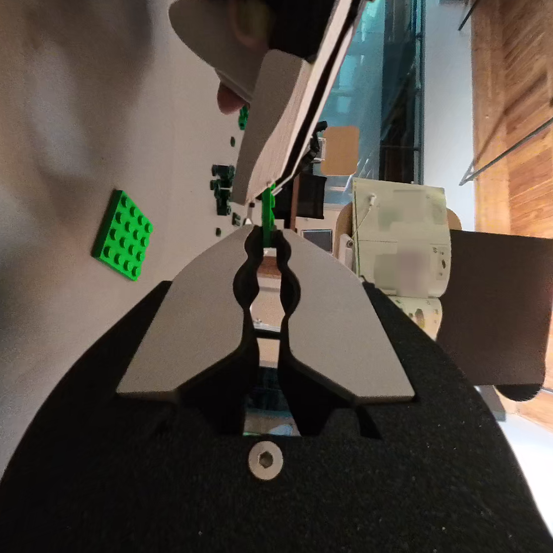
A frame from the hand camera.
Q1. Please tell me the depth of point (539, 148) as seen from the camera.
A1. Approx. 336.7 cm.

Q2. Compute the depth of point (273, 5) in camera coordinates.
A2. Approx. 8.4 cm.

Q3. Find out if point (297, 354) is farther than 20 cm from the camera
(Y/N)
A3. N.

